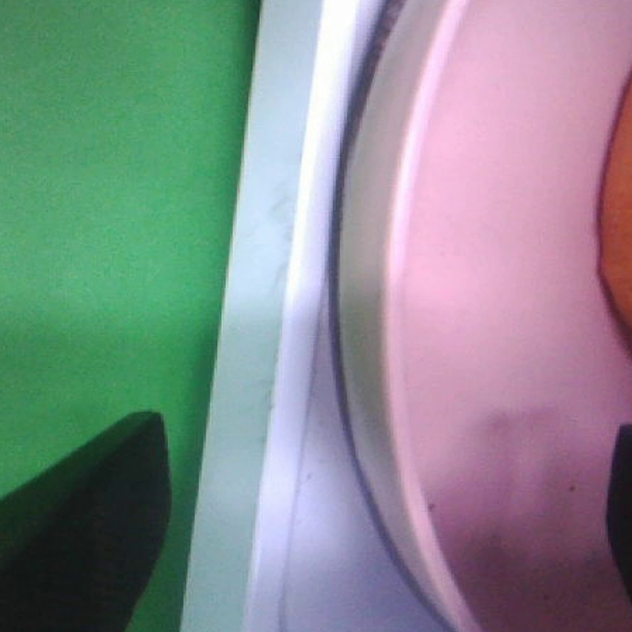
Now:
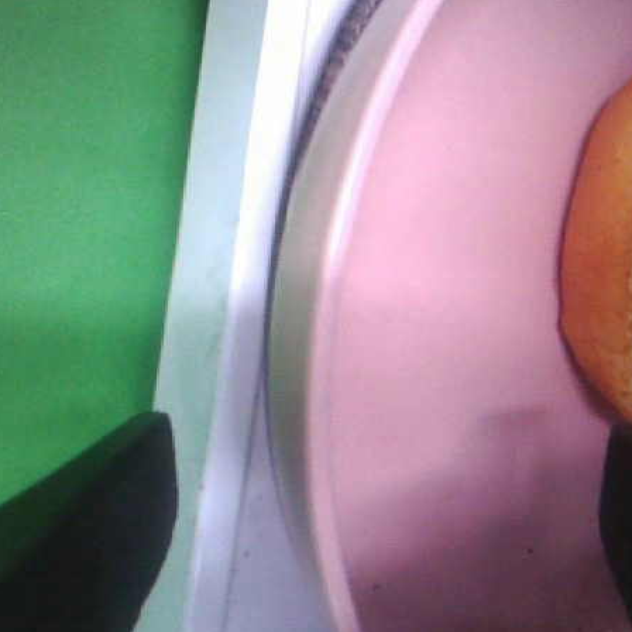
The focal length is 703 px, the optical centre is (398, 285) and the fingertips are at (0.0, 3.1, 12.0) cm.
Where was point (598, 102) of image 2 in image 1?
out of view
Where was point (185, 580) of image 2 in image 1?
[253, 519]
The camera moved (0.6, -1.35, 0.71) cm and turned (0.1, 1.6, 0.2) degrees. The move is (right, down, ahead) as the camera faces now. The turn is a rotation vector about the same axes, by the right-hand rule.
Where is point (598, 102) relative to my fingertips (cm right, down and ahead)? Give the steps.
In image 1: out of view, so can't triangulate
Depth: about 16.0 cm
Right of the camera = (x - centre x) * depth / focal length = (598 - 398) * 16.0 / 703 = 4.6 cm
Down from the camera = (y - centre y) * depth / focal length = (102 - 285) * 16.0 / 703 = -4.2 cm
Offset = (right, down, depth) - fingertips = (4.6, -4.2, 16.0) - (0.0, 3.1, 12.0) = (4.6, -7.3, 4.0) cm
Is that point where the fingertips would close? no
